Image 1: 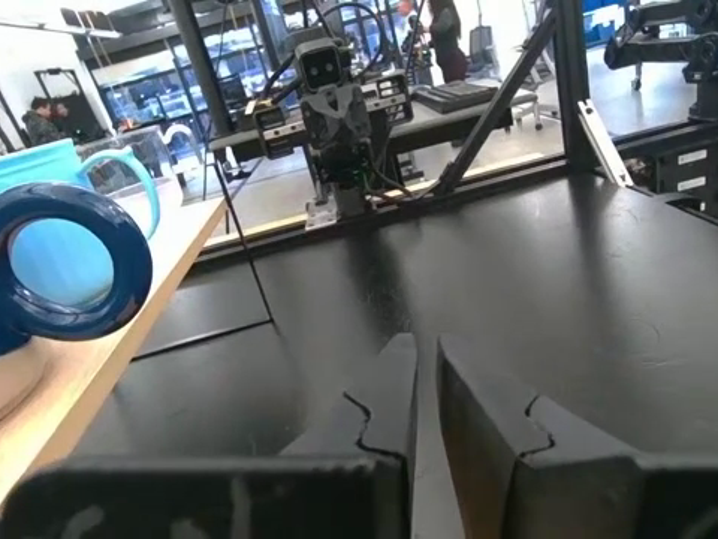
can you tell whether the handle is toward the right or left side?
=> left
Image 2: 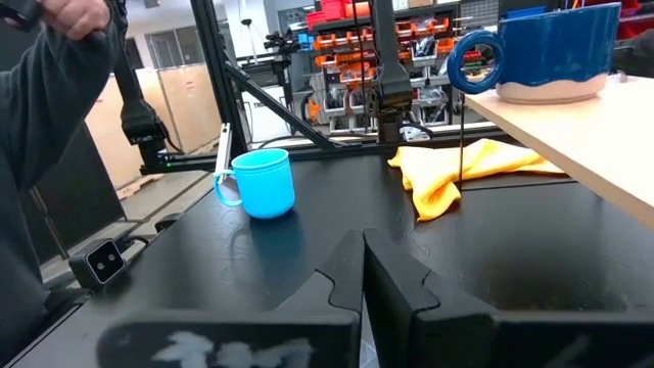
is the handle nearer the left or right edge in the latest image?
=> right
